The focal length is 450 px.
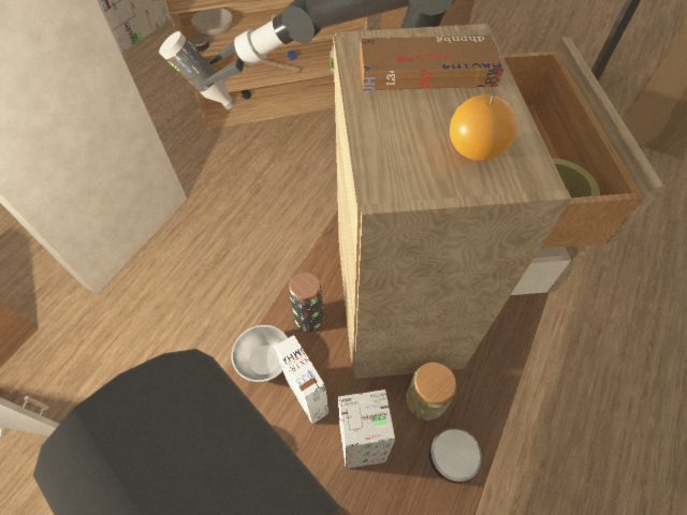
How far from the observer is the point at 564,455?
1514 millimetres

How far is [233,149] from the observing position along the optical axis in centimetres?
231.4

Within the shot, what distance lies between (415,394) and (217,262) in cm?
136.8

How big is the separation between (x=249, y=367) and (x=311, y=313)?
0.165m

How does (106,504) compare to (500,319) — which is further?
(500,319)

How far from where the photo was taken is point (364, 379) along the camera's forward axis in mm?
872

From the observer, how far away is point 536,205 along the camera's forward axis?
462 mm

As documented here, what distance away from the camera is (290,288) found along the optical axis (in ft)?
2.669

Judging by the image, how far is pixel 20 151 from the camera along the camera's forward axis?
1.342m

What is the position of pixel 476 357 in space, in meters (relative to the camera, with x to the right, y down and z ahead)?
(0.262, 0.198, 0.894)

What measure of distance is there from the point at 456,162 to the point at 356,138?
11.3 centimetres

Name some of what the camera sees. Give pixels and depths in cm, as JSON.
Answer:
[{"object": "box", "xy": [429, 62], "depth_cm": 54.1}, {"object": "bowl", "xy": [258, 353], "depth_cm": 89.8}, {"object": "jar", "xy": [430, 391], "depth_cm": 74.8}]

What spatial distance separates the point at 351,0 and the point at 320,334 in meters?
0.619

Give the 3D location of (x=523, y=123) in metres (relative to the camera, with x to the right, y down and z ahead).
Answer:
(0.206, -0.153, 0.520)

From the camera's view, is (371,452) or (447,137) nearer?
(447,137)

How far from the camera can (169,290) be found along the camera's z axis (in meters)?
1.869

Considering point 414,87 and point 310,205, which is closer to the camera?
point 414,87

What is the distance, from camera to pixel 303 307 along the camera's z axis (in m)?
0.828
